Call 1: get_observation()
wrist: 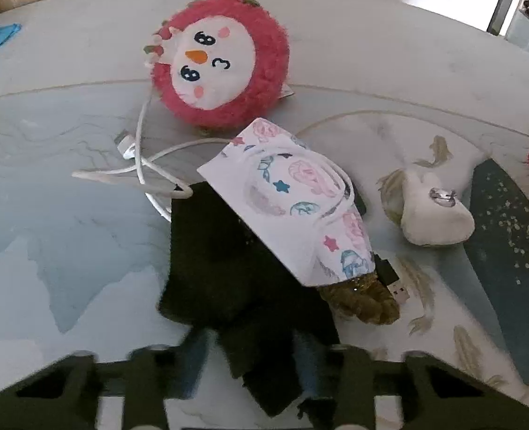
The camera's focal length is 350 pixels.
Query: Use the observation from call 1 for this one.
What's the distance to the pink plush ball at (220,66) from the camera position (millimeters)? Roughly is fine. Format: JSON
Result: {"answer_mm": 207}
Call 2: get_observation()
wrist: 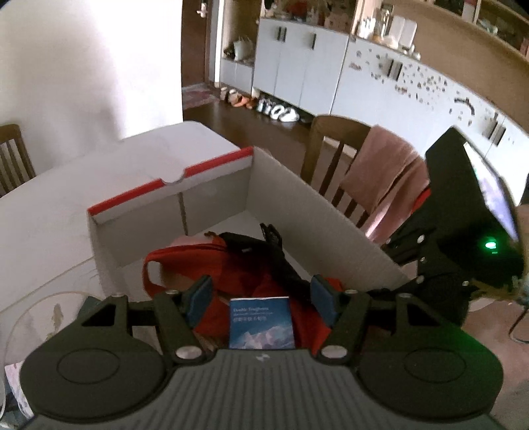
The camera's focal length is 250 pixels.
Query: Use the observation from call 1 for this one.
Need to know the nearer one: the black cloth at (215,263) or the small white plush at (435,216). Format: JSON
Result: {"answer": "black cloth"}
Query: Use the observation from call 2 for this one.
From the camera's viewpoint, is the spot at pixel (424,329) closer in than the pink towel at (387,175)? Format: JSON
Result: {"answer": true}
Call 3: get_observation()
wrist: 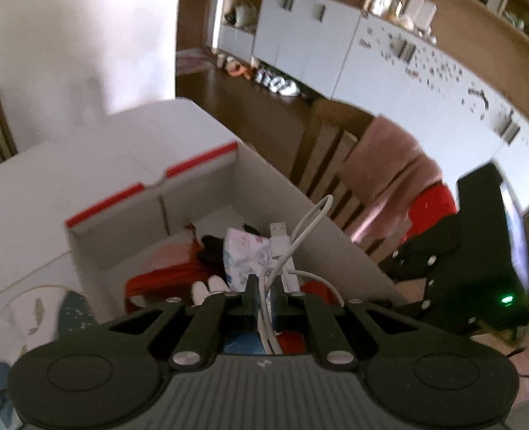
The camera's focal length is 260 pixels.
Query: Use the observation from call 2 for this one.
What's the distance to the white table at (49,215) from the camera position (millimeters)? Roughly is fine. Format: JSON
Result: {"answer_mm": 310}
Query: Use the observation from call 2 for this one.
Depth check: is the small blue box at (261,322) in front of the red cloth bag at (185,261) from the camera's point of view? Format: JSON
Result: {"answer": true}
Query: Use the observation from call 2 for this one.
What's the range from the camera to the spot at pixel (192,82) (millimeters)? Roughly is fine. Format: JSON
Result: {"answer_mm": 2658}
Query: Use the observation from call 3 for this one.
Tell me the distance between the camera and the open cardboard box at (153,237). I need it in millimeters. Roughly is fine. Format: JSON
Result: {"answer_mm": 296}
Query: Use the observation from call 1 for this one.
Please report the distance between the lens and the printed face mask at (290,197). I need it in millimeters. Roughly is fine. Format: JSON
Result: {"answer_mm": 176}
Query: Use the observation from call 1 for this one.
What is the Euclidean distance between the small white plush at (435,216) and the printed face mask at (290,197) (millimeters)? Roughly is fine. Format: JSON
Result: {"answer_mm": 92}
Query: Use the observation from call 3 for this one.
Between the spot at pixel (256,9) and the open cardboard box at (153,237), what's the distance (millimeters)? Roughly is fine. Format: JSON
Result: {"answer_mm": 2716}
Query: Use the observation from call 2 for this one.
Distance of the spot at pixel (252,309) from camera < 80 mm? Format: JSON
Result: {"answer": false}
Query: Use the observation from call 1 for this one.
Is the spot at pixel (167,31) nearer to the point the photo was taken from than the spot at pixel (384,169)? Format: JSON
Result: {"answer": true}
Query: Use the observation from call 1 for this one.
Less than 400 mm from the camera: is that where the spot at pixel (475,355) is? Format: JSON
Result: {"answer": true}
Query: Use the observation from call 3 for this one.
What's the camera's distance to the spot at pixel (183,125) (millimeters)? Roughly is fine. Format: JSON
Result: {"answer_mm": 460}
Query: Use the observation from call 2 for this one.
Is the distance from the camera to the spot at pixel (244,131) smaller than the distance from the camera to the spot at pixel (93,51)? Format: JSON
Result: {"answer": false}
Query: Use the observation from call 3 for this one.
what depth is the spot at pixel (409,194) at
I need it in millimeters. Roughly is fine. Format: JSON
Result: {"answer_mm": 526}
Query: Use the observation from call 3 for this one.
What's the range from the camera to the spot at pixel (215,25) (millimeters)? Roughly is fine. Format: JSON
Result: {"answer_mm": 2297}
